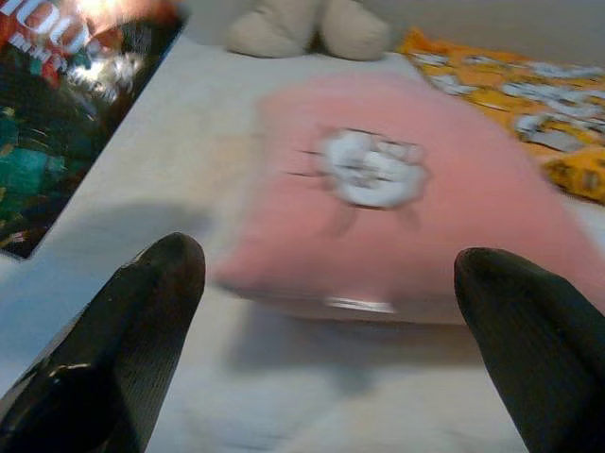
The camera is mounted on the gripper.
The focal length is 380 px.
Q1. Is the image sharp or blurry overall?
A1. Blurry

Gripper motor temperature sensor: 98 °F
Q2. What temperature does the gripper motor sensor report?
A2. 98 °F

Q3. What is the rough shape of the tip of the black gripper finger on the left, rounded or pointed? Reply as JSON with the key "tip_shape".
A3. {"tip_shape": "rounded"}

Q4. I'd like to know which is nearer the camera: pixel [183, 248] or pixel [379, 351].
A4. pixel [183, 248]

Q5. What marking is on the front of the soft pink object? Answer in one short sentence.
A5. It has a white and grey patch with a few dark lines around it.

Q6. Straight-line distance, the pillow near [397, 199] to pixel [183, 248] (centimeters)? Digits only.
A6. 18.9

